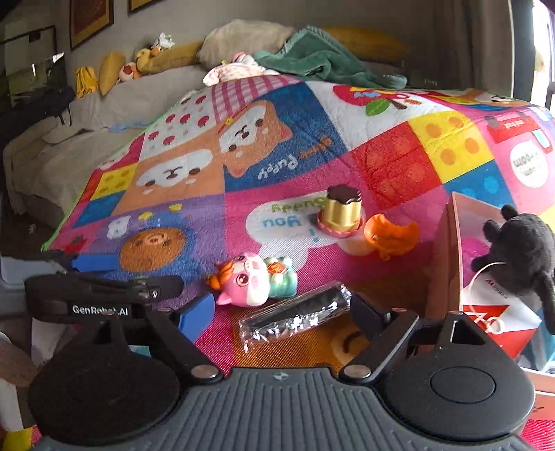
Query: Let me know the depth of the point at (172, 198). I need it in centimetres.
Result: approximately 37.1 cm
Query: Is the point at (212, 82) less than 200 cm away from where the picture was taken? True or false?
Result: true
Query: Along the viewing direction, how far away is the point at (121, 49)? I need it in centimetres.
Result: approximately 111.2 cm
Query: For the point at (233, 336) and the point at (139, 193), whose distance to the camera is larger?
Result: the point at (139, 193)
